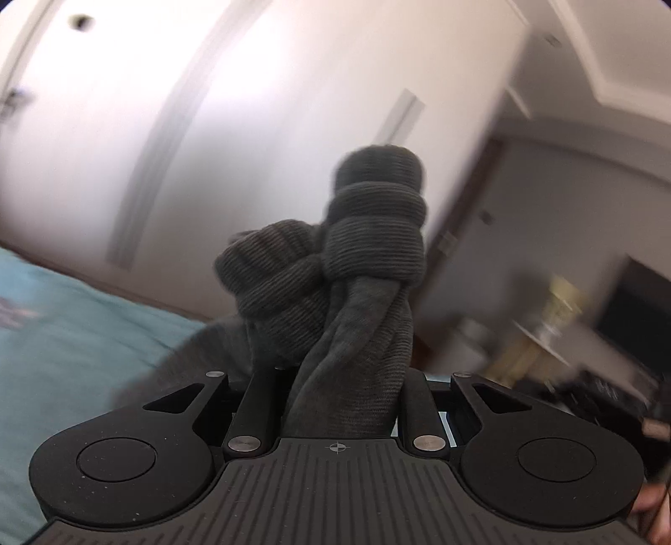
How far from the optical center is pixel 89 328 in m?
0.348

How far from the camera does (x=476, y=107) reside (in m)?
1.429

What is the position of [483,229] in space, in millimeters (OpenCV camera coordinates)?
(1434, -501, 2836)

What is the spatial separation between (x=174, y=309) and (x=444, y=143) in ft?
5.036

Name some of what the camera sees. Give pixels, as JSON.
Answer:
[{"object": "dark grey ribbed pants", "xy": [361, 294]}, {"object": "teal cover", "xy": [63, 336]}]

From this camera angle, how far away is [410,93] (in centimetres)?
126.6

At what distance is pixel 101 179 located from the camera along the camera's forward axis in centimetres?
92.7

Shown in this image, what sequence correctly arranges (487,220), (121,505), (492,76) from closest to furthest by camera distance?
(121,505) → (492,76) → (487,220)

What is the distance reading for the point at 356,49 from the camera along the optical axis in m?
1.087

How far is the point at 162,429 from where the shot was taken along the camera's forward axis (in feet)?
0.199

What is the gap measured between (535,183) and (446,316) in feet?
5.116

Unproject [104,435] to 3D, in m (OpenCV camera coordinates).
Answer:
(-0.056, 0.037, 0.052)

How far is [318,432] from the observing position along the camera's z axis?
0.080m

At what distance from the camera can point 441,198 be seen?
1.571 m

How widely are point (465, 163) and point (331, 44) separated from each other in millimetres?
950

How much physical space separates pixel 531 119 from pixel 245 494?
351.0 cm

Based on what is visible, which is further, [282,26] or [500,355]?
[500,355]
